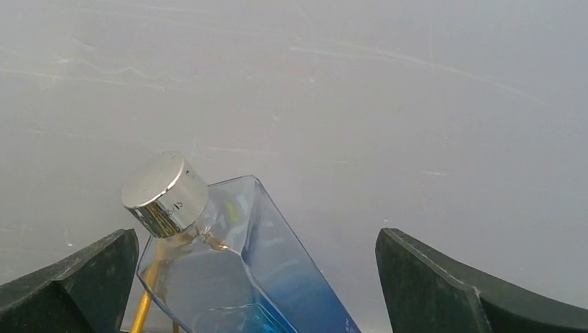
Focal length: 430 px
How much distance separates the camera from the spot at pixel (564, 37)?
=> That's 21.1cm.
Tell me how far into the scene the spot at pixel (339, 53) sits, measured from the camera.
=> Approximately 21.7cm.
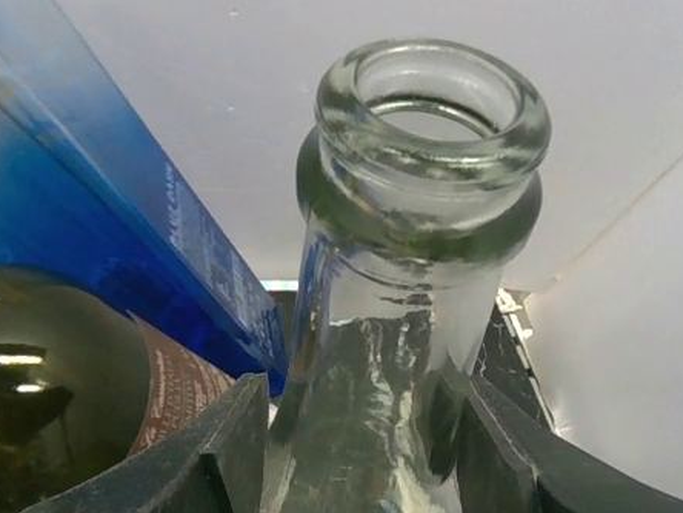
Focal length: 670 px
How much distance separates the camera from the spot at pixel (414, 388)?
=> That's 13.1cm.
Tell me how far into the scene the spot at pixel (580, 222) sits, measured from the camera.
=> Approximately 48.2cm.
